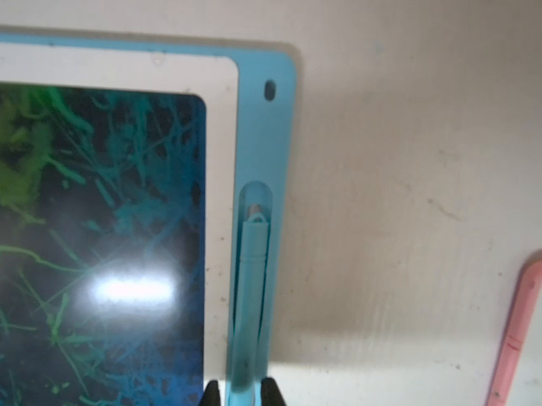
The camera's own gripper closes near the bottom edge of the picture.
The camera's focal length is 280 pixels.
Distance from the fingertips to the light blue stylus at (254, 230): 5.5 centimetres.
